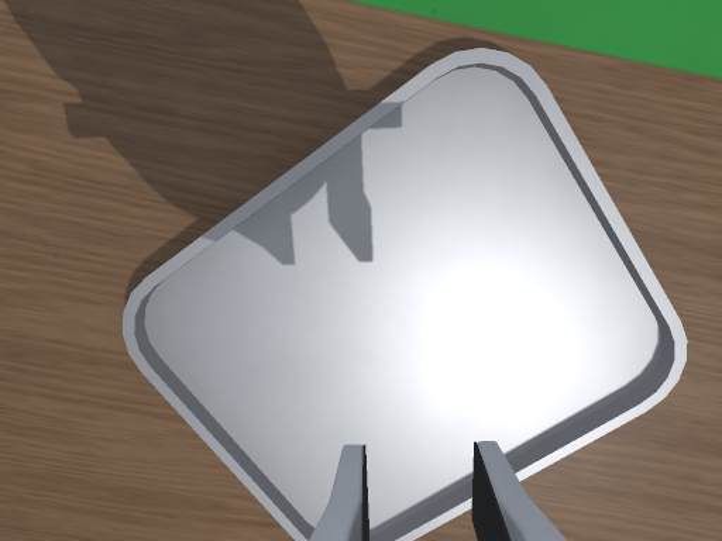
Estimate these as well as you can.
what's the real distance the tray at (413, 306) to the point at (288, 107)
10cm

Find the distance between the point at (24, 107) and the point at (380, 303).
17cm

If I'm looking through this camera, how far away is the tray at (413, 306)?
21cm

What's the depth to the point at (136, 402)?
23cm

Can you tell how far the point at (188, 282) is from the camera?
21cm

